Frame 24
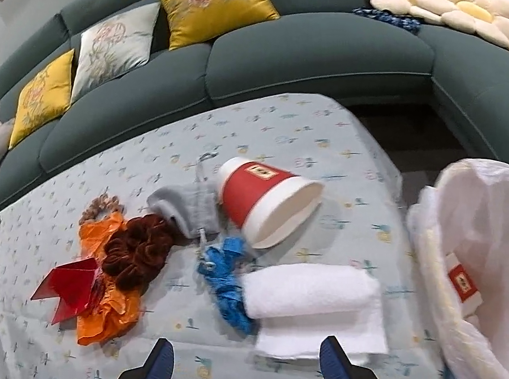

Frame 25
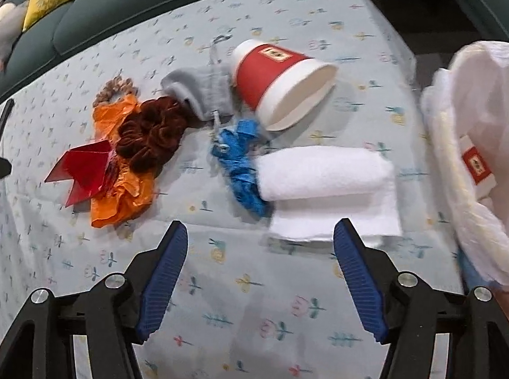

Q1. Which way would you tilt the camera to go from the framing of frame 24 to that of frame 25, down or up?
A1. Down.

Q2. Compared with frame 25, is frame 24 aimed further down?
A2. No.

